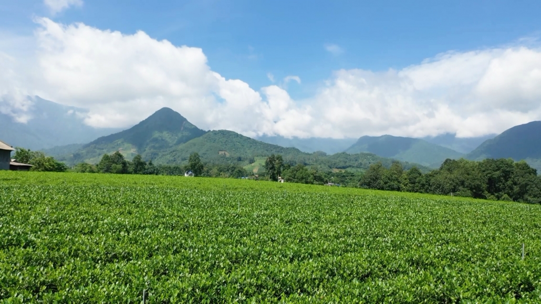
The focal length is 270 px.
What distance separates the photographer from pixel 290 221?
16.8 m

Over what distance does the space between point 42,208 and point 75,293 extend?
1232cm

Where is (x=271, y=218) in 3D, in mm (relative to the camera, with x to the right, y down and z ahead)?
(51, 4289, 17109)

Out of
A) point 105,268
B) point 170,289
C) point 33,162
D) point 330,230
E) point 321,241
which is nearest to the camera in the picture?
point 170,289

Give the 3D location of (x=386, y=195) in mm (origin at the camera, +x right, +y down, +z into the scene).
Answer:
(16873, 6323, 38594)

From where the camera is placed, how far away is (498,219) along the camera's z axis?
862 inches

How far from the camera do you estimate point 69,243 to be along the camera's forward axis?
386 inches

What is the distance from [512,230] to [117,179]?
4287 centimetres

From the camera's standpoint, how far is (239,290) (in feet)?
23.5

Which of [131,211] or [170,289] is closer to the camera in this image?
[170,289]

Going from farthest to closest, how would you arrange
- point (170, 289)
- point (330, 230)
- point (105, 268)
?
point (330, 230) > point (105, 268) > point (170, 289)

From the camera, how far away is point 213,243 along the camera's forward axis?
11.0 metres

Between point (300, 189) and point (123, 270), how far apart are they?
113ft

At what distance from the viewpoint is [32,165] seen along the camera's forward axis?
7281 centimetres

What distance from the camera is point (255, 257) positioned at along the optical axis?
9.81 m

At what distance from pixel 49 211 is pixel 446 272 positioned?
61.7 ft

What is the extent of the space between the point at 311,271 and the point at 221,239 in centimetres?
462

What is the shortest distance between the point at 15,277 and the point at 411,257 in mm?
12766

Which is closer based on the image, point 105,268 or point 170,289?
point 170,289

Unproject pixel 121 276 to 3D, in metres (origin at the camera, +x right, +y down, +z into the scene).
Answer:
(-4.18, 3.49, 7.46)

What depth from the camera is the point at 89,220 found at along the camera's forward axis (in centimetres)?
1383

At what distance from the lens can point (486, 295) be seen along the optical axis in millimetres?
7379

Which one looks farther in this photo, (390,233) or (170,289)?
(390,233)
